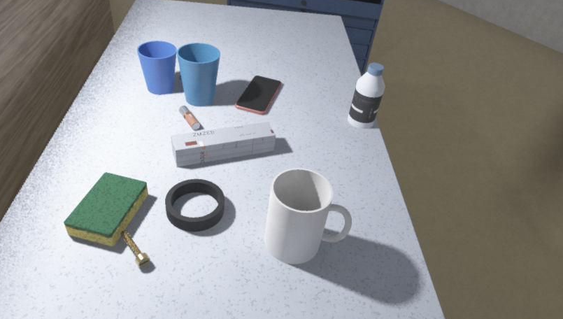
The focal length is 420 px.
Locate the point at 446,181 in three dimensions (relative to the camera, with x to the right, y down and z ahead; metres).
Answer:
(0.766, 0.103, 1.949)

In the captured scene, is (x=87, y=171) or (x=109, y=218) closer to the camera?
(x=109, y=218)

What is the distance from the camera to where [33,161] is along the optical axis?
2.942ft

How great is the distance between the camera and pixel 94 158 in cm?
74.4

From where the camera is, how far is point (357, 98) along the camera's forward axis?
0.870 m

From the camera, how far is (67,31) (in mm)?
1025

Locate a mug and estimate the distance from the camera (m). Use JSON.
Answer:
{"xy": [297, 227], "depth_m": 0.566}

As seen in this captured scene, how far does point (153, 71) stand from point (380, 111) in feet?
5.516

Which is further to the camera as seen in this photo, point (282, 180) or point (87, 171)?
point (87, 171)

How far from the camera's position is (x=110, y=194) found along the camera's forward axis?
647 mm

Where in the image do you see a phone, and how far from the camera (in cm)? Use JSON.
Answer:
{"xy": [259, 95], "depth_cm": 94.2}

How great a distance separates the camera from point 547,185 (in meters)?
2.011

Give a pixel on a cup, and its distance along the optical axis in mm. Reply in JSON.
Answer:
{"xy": [158, 68], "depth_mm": 863}

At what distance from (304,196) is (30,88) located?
631mm

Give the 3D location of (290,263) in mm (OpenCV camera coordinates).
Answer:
(14, 154, 621)

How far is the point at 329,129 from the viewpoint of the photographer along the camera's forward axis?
887 millimetres

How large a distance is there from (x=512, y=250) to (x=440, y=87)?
1.243 meters

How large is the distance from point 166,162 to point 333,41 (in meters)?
0.677

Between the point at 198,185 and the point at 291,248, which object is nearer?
the point at 291,248

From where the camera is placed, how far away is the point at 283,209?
556mm
